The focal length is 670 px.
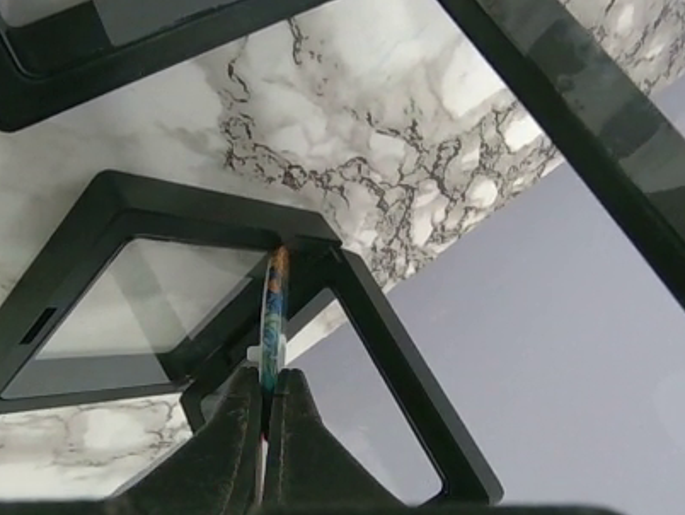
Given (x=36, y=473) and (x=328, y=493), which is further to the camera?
(x=36, y=473)

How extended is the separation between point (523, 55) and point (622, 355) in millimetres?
209

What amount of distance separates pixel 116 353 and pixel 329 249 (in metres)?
0.063

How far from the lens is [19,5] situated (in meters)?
0.083

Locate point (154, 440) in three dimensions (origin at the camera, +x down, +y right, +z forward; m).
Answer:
(0.069, -0.071, 0.246)

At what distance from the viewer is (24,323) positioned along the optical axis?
0.130 meters

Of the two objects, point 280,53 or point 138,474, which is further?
point 138,474

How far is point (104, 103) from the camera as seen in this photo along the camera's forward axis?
105 millimetres

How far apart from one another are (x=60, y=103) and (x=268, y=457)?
5.5cm

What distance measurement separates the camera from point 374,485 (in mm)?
81

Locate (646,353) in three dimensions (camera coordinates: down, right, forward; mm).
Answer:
(37, 117, 263)

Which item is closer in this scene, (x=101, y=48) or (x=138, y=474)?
(x=101, y=48)

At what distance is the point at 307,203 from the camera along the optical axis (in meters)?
0.164

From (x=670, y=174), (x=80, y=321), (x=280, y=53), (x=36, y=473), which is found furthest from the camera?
(x=36, y=473)

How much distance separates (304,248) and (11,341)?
2.76 inches

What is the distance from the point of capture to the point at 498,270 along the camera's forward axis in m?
0.289

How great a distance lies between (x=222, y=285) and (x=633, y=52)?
13.0 centimetres

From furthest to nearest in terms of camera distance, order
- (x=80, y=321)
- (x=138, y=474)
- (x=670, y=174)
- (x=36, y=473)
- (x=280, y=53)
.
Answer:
1. (x=138, y=474)
2. (x=36, y=473)
3. (x=80, y=321)
4. (x=280, y=53)
5. (x=670, y=174)

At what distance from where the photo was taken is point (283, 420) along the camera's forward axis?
0.105 metres

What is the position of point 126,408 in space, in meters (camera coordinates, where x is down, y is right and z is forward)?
(0.049, -0.069, 0.209)

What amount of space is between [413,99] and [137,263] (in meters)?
0.071

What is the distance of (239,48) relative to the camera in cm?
11.2

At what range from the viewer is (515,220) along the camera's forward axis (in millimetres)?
290
